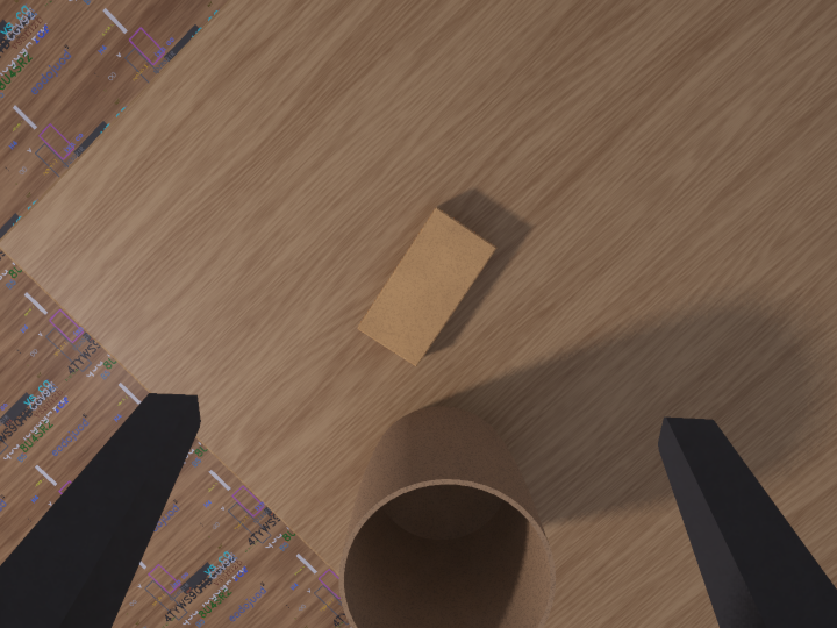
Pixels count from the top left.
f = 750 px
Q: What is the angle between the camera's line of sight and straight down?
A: 9 deg
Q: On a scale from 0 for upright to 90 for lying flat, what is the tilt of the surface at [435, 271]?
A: 90 deg
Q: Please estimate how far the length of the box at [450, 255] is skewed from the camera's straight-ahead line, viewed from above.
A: 31 deg
